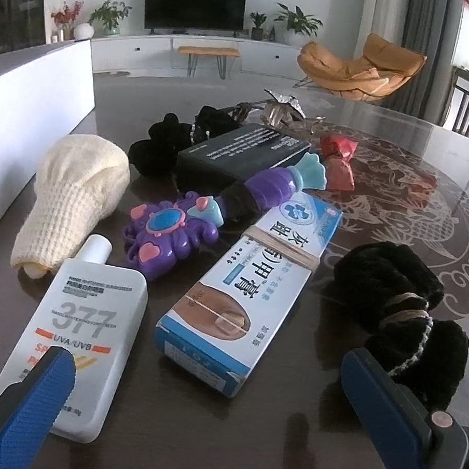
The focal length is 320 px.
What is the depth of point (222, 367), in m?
0.13
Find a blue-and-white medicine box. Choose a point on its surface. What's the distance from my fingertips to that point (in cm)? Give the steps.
Where the fingertips would meet: at (203, 340), depth ≈ 13.1 cm
Blue-and-white medicine box: at (249, 292), depth ≈ 15.7 cm
Ahead = object depth - fingertip depth = 15.7 - 13.1 = 2.6 cm
Right of the fingertips ≈ 2.3 cm
Down from the fingertips ≈ -1.7 cm
Straight-line distance = √(ahead² + right² + down²) = √(2.6² + 2.3² + (-1.7)²) = 3.9 cm
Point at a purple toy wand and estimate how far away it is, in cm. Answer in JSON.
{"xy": [207, 215], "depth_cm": 20.2}
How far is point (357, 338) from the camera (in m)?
0.17
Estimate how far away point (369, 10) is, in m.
1.86
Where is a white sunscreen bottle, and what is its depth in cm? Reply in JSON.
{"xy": [78, 334], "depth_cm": 14.4}
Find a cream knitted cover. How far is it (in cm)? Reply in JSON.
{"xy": [78, 189], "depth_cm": 20.0}
